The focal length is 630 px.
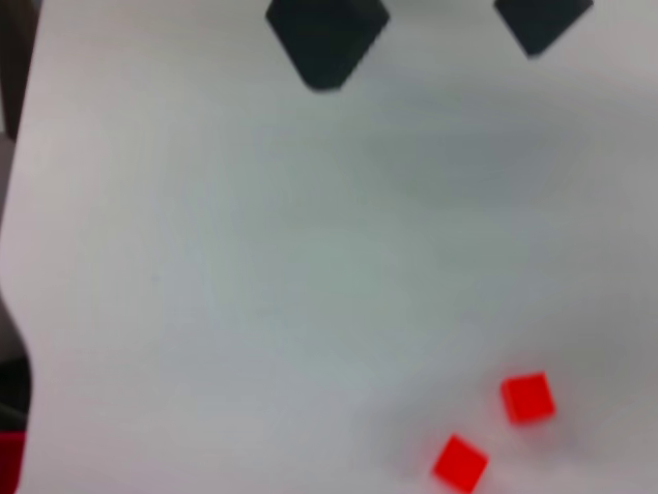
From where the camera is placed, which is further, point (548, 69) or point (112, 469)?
point (548, 69)

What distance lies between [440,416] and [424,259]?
0.068 meters

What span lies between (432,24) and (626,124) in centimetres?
11.0

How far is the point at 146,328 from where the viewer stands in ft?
0.869

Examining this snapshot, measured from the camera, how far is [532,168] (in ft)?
0.974

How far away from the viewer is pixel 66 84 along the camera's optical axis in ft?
1.037

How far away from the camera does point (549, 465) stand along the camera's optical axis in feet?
0.799

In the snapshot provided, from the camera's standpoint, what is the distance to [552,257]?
27.9 cm

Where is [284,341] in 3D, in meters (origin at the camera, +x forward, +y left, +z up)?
(0.263, 0.019, -0.040)

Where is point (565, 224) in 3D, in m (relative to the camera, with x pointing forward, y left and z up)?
(0.285, -0.107, 0.010)

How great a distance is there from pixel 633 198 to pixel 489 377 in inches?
4.40

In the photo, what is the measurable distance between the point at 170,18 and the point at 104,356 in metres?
0.181

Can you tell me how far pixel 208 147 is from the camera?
0.301 m

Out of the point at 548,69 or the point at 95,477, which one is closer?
the point at 95,477

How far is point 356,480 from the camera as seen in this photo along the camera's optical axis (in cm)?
24.1

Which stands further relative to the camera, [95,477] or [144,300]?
[144,300]

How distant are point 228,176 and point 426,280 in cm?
10.4

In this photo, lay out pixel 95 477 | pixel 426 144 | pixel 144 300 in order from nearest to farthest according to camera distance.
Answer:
pixel 95 477
pixel 144 300
pixel 426 144

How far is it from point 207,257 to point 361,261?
68mm

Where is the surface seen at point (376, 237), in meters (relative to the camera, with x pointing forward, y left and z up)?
(0.282, -0.022, 0.004)

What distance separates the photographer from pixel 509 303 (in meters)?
0.270

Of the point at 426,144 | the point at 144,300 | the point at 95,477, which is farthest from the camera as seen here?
the point at 426,144

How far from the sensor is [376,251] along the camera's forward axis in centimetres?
28.0
